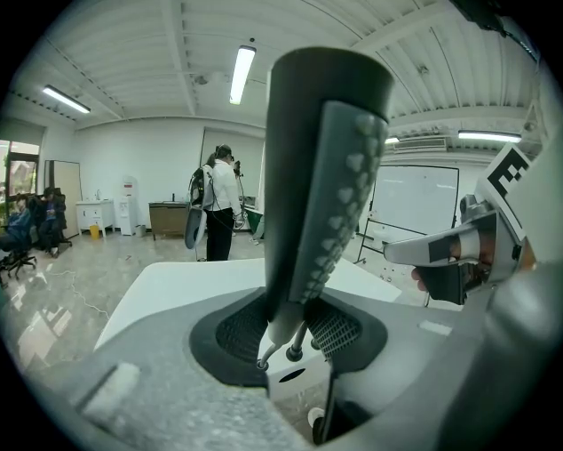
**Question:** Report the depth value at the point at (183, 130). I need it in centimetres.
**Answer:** 219.9 centimetres

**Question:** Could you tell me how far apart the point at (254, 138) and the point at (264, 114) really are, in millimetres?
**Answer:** 673 millimetres

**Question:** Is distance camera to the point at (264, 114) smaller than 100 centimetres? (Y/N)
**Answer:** N

